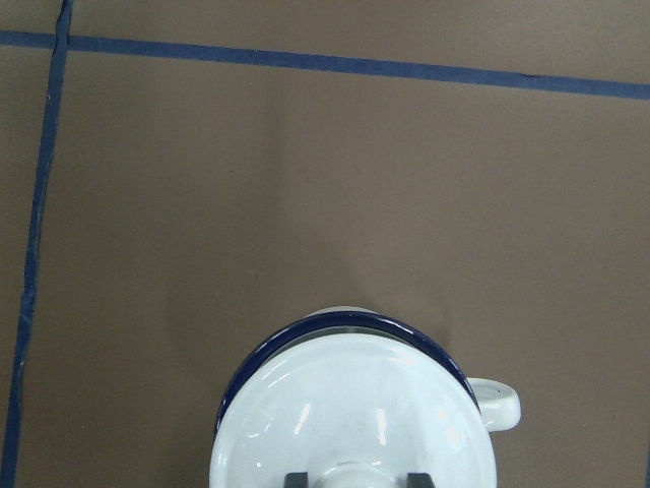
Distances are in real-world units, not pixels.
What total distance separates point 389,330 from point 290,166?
0.444 feet

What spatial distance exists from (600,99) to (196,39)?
261mm

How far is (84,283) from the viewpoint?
0.300 meters

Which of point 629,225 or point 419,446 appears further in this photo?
point 629,225

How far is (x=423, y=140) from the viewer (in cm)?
29.9

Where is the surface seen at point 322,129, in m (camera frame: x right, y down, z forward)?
(-0.002, -0.075, 0.300)

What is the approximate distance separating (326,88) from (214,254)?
12.7cm

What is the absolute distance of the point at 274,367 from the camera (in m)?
0.172

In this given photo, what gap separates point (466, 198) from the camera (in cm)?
29.8

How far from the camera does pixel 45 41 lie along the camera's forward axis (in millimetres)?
305

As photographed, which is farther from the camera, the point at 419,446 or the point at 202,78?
the point at 202,78

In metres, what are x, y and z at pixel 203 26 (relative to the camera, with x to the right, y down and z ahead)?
(-0.078, -0.142, 0.304)

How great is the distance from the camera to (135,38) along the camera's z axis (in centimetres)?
30.5

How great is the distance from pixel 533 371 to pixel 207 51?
11.36 inches

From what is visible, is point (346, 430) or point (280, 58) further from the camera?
point (280, 58)

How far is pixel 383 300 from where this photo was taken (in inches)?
11.66

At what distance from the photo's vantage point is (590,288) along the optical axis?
29.5 cm

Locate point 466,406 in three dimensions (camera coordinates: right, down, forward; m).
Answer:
(0.052, 0.059, 0.175)

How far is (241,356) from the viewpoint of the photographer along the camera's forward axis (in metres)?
0.297

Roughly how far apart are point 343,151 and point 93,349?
20.1 centimetres

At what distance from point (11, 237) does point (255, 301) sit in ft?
0.532
